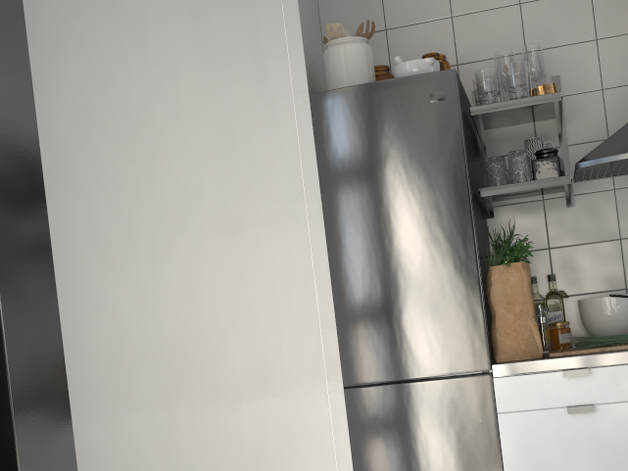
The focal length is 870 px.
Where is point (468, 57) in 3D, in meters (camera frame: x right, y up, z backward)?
(0.61, 0.70, -3.50)

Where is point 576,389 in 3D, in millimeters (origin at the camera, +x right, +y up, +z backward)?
(827, -482, -2670)

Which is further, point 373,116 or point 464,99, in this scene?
point 464,99

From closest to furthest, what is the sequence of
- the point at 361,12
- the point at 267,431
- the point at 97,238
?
the point at 97,238 → the point at 267,431 → the point at 361,12

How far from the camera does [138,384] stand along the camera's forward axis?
606 mm

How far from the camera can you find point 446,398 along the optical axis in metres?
2.76

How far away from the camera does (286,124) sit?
107cm

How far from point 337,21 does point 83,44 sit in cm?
315

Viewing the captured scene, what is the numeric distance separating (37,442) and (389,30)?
3306 millimetres

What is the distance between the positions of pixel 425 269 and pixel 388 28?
4.05 ft

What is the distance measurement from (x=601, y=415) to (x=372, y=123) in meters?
1.19

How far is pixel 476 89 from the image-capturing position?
127 inches

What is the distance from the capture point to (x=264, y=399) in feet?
2.78

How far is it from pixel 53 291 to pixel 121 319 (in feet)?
0.34

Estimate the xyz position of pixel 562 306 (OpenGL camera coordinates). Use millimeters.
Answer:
(931, -262, -3203)

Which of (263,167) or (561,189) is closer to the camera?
(263,167)

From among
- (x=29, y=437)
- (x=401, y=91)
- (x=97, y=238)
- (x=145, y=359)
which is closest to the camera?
(x=29, y=437)

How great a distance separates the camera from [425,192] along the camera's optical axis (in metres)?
2.83

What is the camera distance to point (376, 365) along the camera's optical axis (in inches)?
111

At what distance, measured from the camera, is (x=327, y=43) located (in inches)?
123

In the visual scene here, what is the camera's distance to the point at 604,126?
3341 millimetres

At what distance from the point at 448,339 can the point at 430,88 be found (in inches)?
32.0
